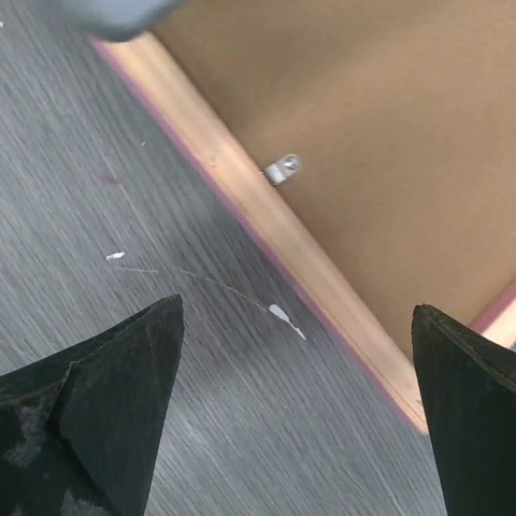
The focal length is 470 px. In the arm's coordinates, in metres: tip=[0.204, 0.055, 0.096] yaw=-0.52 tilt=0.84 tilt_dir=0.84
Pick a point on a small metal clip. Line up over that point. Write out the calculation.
Small metal clip: at (285, 167)
Where the gripper would land: (256, 281)
Gap right in the picture ~ 0.009 m
Gap up in the picture ~ 0.053 m
Picture right, in the arm's axes = (cos(yaw), sin(yaw)) = (cos(-0.52), sin(-0.52)) = (0.868, -0.497)
Picture up, in the arm's axes = (-sin(yaw), cos(yaw)) = (0.497, 0.868)
Move = gap right * picture right + gap up * picture up = 0.009 * (0.868, -0.497) + 0.053 * (0.497, 0.868) = (0.034, 0.042) m
Target = tip + move = (0.204, 0.055) + (0.034, 0.042) = (0.238, 0.097) m
Length of the move = sqrt(0.034**2 + 0.042**2) = 0.054 m
Already lined up (within 0.02 m)? 0.054 >= 0.02, so no
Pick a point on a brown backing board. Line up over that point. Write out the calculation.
Brown backing board: at (466, 110)
Where the gripper would land: (256, 281)
Gap right in the picture ~ 0.099 m
Gap up in the picture ~ 0.084 m
Picture right, in the arm's axes = (cos(yaw), sin(yaw)) = (cos(-0.52), sin(-0.52)) = (0.868, -0.497)
Picture up, in the arm's axes = (-sin(yaw), cos(yaw)) = (0.497, 0.868)
Move = gap right * picture right + gap up * picture up = 0.099 * (0.868, -0.497) + 0.084 * (0.497, 0.868) = (0.128, 0.024) m
Target = tip + move = (0.204, 0.055) + (0.128, 0.024) = (0.332, 0.079) m
Length of the move = sqrt(0.128**2 + 0.024**2) = 0.130 m
Already lined up (within 0.02 m)? 0.130 >= 0.02, so no
